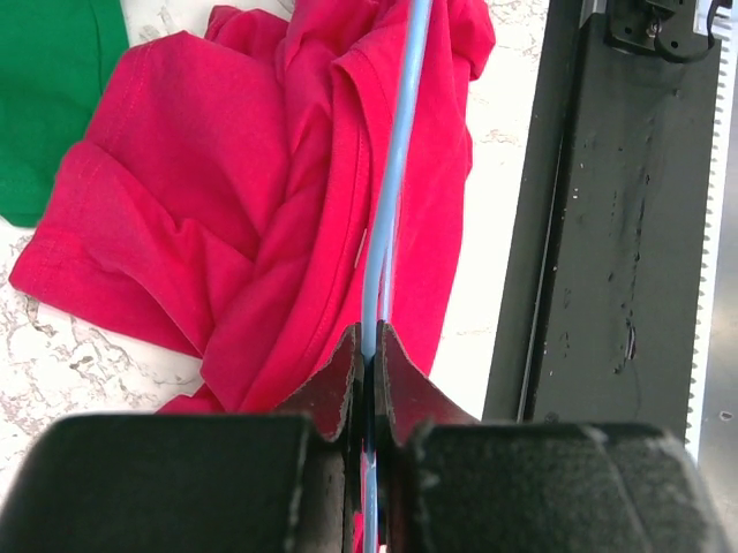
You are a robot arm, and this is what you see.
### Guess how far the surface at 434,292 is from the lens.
28.8 centimetres

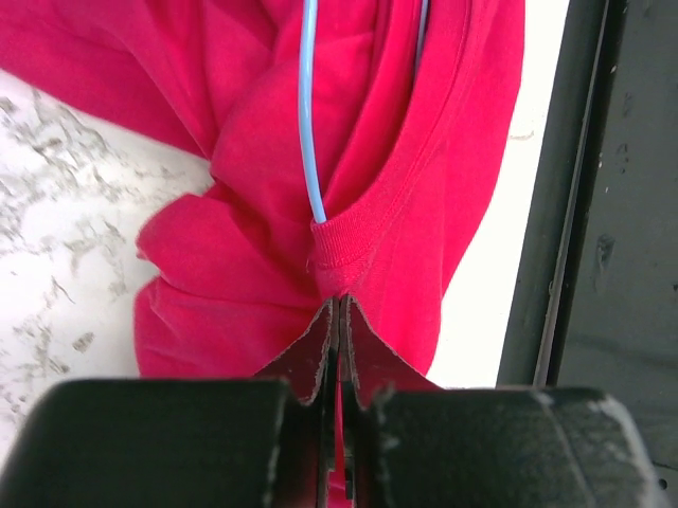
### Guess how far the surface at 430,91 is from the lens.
19.2 centimetres

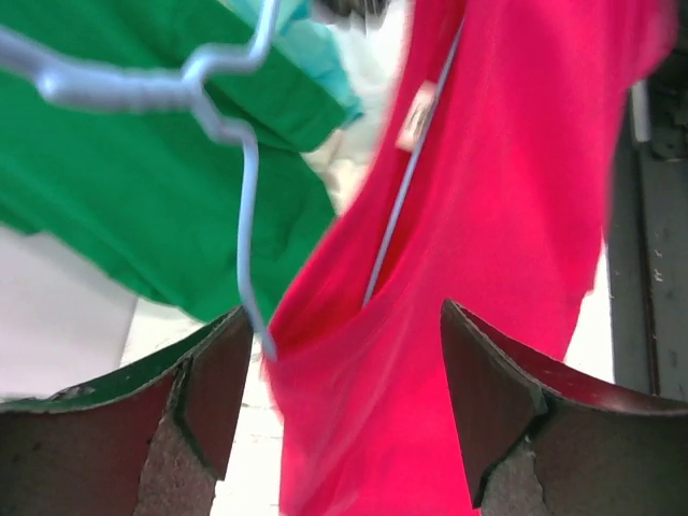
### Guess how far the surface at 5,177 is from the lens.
42.9 centimetres

